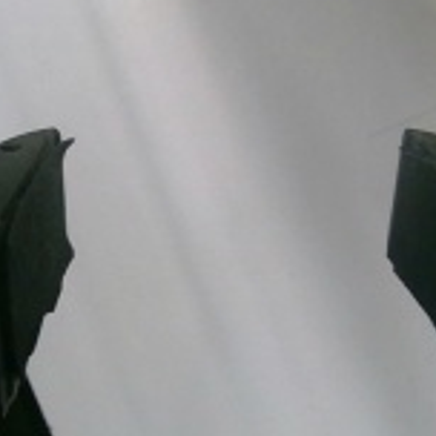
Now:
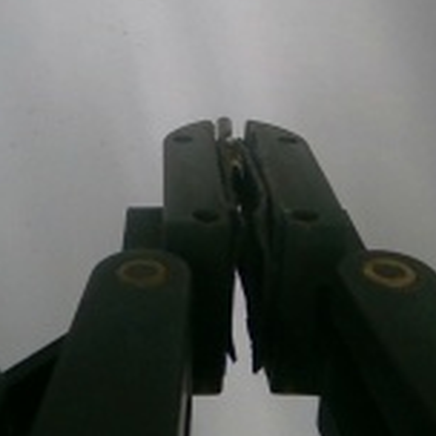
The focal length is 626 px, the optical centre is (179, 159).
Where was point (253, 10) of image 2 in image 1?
[153, 89]
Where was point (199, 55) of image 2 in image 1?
[128, 115]
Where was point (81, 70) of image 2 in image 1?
[67, 128]
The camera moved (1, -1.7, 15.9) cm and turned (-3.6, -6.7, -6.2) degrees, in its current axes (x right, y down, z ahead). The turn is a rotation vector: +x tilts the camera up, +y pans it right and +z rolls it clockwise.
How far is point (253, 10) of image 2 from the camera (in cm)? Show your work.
Same point in image 1: (153, 89)
Lens distortion: small
Corrected for the turn = (153, 89) rotated by (3.6, 6.7, 6.2) degrees = (236, 50)
Disparity in y = 50 - 10 = 40 px
Pixels from centre = 50 - 159 = -109 px
Depth = (focal length * move down - pixels from centre * move ahead) / disparity = (626 * (-1.7) - (-109) * 15.9) / 40 = (-1064.2 - (-1733.1)) / 40 = 668.9 / 40 = 16.7 cm
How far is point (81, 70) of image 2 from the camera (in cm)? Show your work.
Same point in image 1: (67, 128)
Lens distortion: small
Corrected for the turn = (67, 128) rotated by (3.6, 6.7, 6.2) degrees = (147, 81)
Disparity in x = 147 - 81 = 66 px
Pixels from centre = 147 - 179 = -32 px
Depth = (focal length * move right - pixels from centre * move ahead) / disparity = (626 * 1 - (-32) * 15.9) / 66 = (626 - (-508.8)) / 66 = 1134.8 / 66 = 17.2 cm
